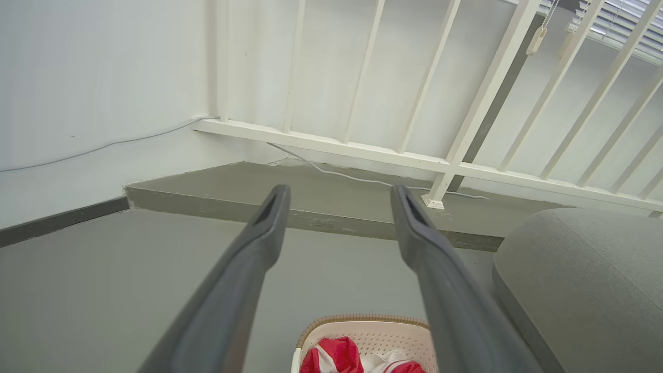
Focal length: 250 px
- farther object (the spot at pixel column 467, row 21 | the spot at pixel column 98, row 178): spot at pixel column 467, row 21
- the spot at pixel column 431, row 111 depth from viewpoint (cm): 102.0
- the spot at pixel column 393, row 358 depth (from camera) (cm): 49.3
- nearest pick (the spot at pixel column 362, row 263, the spot at pixel column 606, row 202): spot at pixel column 362, row 263
- depth reading for the spot at pixel column 342, row 348 (cm): 45.6
